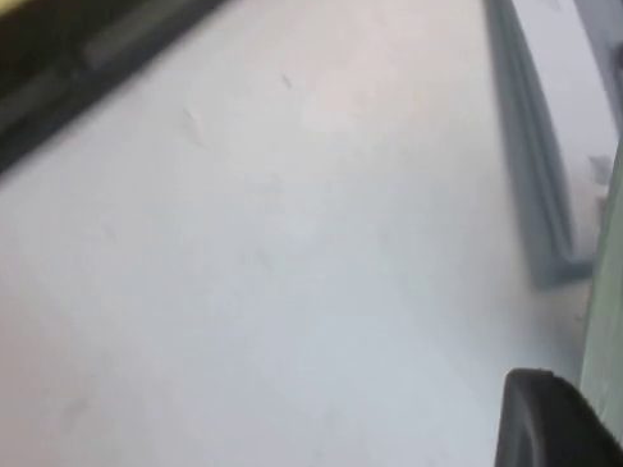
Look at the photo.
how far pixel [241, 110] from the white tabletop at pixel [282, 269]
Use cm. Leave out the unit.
7.3

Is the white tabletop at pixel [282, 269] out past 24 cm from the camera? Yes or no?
yes

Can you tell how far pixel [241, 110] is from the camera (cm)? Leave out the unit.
34.0

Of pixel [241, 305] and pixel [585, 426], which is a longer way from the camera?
pixel [241, 305]

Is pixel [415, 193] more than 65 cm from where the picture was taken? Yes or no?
no

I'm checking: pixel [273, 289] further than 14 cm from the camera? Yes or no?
yes

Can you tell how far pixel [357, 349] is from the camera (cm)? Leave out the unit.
31.7

